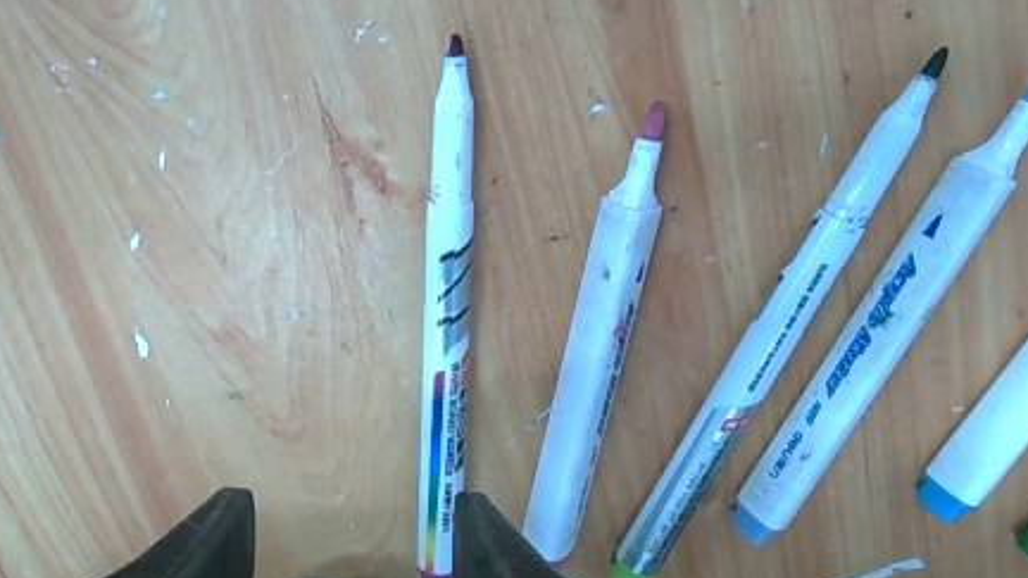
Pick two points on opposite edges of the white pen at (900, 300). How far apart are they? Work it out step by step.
Actual size ≈ 1.2 cm
Opposite edges: (875, 284), (926, 318)
Size in pixels = √((926 - 875)² + (318 - 284)²) = 61 px
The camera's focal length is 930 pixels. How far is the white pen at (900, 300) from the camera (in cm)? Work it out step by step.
Distance from the camera = focal length · actual size / size in pixels = 930 · 1.2 / 61 = 18.3 cm
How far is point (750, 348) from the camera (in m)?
0.198
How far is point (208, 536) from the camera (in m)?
0.119
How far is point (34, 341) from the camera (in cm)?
23.2
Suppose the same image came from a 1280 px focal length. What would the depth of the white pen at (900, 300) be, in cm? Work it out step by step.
Distance from the camera = focal length · actual size / size in pixels = 1280 · 1.2 / 61 = 25.2 cm
